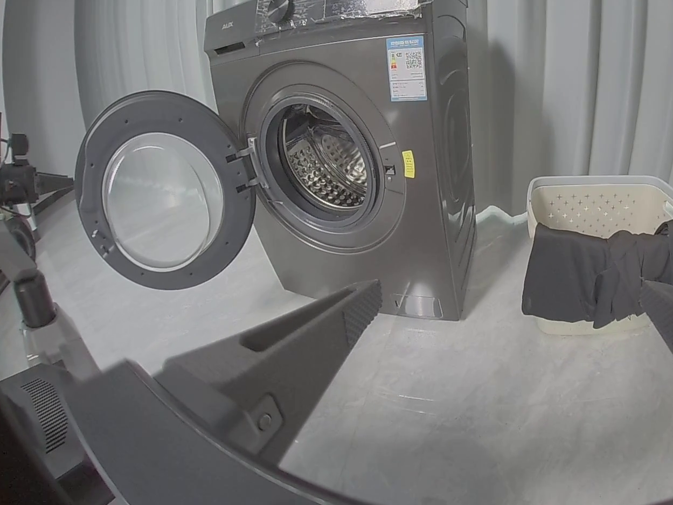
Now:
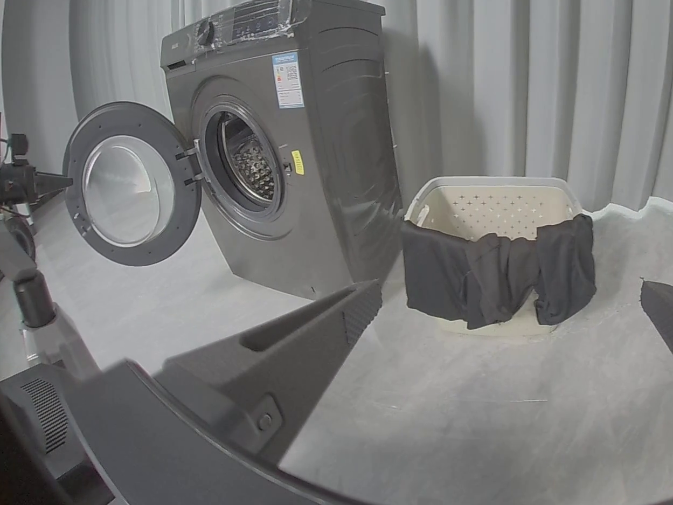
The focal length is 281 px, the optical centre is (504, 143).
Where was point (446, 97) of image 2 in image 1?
[521, 96]
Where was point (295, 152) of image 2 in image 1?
[406, 152]
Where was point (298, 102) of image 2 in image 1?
[419, 94]
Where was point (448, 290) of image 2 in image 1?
[578, 290]
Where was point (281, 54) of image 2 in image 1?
[399, 37]
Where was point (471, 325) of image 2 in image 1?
[596, 325]
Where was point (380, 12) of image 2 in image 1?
[465, 3]
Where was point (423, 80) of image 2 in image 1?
[493, 77]
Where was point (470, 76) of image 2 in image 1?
[541, 75]
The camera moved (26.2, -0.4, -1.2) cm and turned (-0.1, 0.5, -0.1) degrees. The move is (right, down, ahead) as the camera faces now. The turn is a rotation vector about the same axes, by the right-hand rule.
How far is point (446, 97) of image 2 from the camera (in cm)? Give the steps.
In image 1: (521, 96)
Lens distortion: small
Without the rotation = (521, 96) rotated by (0.1, -0.5, 0.1) degrees = (519, 96)
Shift in x = 519 - 446 = 73 px
Pixels from centre = 519 - 504 = 15 px
Depth = (focal length × move right - pixels from centre × move ahead) / shift = (281 × 26.2 - 15 × (-1.2)) / 73 = (7362.2 - (-18)) / 73 = 7380.2 / 73 = 101.1 cm
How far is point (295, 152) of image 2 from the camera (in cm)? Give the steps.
In image 1: (406, 152)
Lens distortion: too large to triangulate
Estimated depth ≈ 51.8 cm
